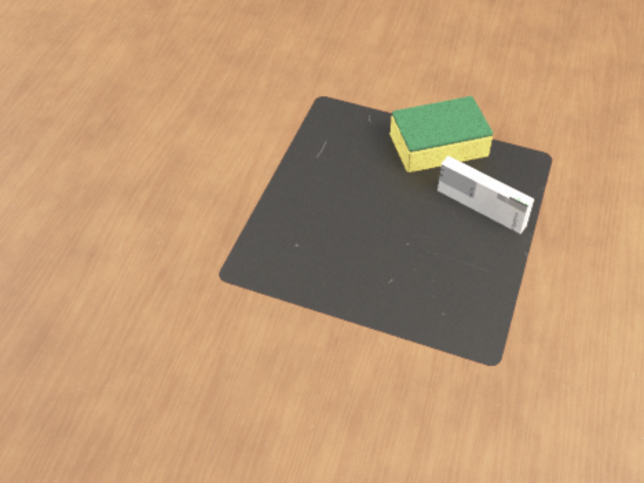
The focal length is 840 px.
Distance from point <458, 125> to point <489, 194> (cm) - 9.9 cm
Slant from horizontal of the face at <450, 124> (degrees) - 0 deg
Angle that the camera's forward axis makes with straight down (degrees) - 37 deg
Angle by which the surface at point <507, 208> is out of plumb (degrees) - 0 deg
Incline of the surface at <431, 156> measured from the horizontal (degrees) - 89 deg
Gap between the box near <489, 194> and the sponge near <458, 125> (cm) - 2.5 cm
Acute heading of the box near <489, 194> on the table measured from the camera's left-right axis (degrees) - 36 deg
